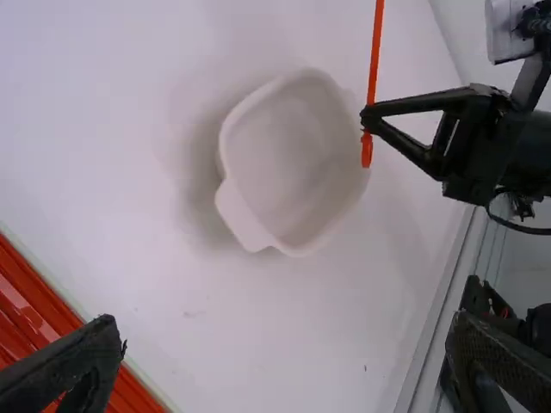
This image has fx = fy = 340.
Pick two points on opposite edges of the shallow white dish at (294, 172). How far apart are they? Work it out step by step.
Physical span ~ 14.6 cm
Edge pixels: (251, 95), (327, 238)
Span in the image = sqrt((327 - 251)**2 + (238 - 95)**2) = 162 px
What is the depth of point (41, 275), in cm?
19.2
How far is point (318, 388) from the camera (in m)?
0.334
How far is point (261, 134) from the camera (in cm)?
33.4
